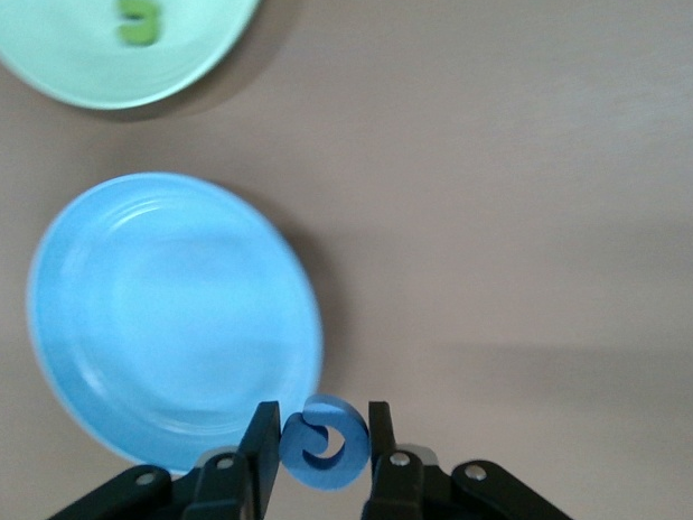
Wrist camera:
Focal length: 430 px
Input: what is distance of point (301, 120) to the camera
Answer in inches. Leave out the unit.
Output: 10.3
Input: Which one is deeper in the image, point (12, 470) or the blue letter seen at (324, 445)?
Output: point (12, 470)
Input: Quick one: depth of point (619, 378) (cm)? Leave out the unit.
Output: 25.6
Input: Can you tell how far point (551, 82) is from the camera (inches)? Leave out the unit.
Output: 9.2
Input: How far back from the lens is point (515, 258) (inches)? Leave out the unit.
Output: 10.0
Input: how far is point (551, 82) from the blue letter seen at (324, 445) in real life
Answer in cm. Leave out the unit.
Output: 21.9
